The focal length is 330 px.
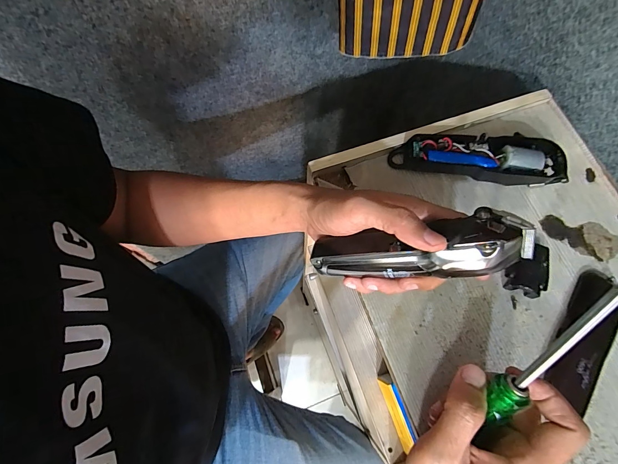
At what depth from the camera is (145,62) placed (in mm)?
438

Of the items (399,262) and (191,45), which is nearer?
(399,262)

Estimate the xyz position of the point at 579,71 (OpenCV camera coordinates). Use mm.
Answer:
(313, -186, 381)

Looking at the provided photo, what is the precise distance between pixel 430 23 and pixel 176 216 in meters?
0.325

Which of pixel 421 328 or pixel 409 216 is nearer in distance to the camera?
pixel 409 216

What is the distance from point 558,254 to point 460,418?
0.720 feet

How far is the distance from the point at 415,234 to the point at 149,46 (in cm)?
41.5

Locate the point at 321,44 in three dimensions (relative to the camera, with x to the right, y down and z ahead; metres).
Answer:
(0.020, -0.298, 0.524)

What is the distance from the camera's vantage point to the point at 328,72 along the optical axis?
58.9cm

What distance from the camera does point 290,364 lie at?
44.42 inches

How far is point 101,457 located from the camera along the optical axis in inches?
8.87

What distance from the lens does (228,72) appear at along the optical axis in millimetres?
505

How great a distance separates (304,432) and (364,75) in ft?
2.248

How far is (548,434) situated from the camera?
207 millimetres

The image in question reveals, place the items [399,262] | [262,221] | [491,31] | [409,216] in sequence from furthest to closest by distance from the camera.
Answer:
[491,31]
[262,221]
[399,262]
[409,216]

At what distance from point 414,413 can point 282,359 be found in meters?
0.916

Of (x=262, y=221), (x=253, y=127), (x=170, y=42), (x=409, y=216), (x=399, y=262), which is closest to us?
(x=409, y=216)

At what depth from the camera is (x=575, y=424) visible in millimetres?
204

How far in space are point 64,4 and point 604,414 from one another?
0.652 m

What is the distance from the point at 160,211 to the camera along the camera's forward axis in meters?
0.370

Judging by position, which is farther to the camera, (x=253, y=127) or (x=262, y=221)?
(x=253, y=127)

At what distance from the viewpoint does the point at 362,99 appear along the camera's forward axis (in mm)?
692

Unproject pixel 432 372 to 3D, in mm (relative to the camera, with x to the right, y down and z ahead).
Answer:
(112, 126, 297)
